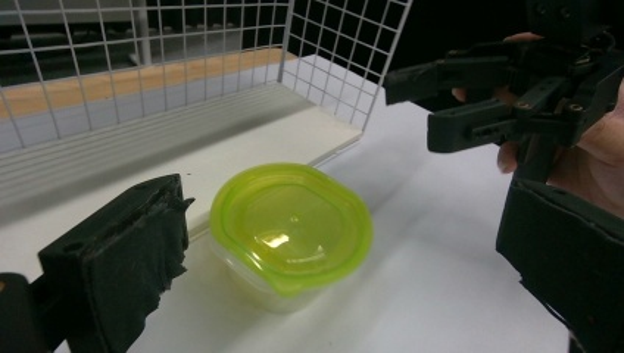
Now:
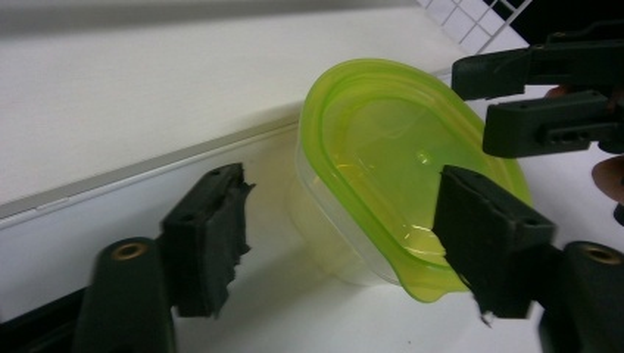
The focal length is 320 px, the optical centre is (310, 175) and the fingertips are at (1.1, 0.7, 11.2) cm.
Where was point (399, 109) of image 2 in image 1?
[279, 193]
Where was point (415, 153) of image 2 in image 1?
[290, 218]
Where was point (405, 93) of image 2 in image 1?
[284, 180]
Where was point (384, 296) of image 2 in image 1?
[308, 315]
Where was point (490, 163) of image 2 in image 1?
[347, 209]
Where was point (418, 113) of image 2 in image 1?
[293, 191]
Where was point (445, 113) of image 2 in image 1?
[313, 184]
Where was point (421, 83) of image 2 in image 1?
[295, 171]
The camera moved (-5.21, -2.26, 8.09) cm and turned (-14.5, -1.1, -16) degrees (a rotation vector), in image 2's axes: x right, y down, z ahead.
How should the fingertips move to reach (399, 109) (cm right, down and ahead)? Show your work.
Match in image 1: (279, 193)
Lens distortion: small
Without the rotation = (279, 193) rotated by (14.5, 1.1, 16) degrees = (292, 104)
Disparity in x = 292 - 399 = -107 px
Pixels from centre = 292 - 310 = -18 px
Depth = (focal length × move right - pixels from centre × move ahead) / disparity = (320 × (-5.21) - (-18) × 8.09) / (-107) = (-1667.2 - (-145.62)) / (-107) = -1521.58 / (-107) = 14.2 cm
Right of the camera = (x - centre x) × depth / focal length = (399 - 310) × 14.2 / 320 = 3.9 cm
Down from the camera = (y - centre y) × depth / focal length = (109 - 175) × 14.2 / 320 = -2.9 cm
From the fingertips = (right, down, depth) - fingertips = (3.9, -2.9, 14.2) - (1.1, 0.7, 11.2) = (2.8, -3.6, 3.0) cm
Would closing now pinch that exact spot? no
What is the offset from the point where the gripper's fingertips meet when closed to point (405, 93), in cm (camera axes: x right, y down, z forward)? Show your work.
Match in image 1: (284, 180)
Lens distortion: small
Without the rotation = (284, 180) rotated by (14.5, 1.1, 16) degrees = (301, 92)
Disparity in x = 301 - 405 = -104 px
Pixels from centre = 301 - 310 = -9 px
Depth = (focal length × move right - pixels from centre × move ahead) / disparity = (320 × (-5.21) - (-9) × 8.09) / (-104) = (-1667.2 - (-72.81)) / (-104) = -1594.39 / (-104) = 15.3 cm
Right of the camera = (x - centre x) × depth / focal length = (405 - 310) × 15.3 / 320 = 4.5 cm
Down from the camera = (y - centre y) × depth / focal length = (93 - 175) × 15.3 / 320 = -3.9 cm
From the fingertips = (right, down, depth) - fingertips = (4.5, -3.9, 15.3) - (1.1, 0.7, 11.2) = (3.4, -4.6, 4.1) cm
Would closing now pinch that exact spot? no
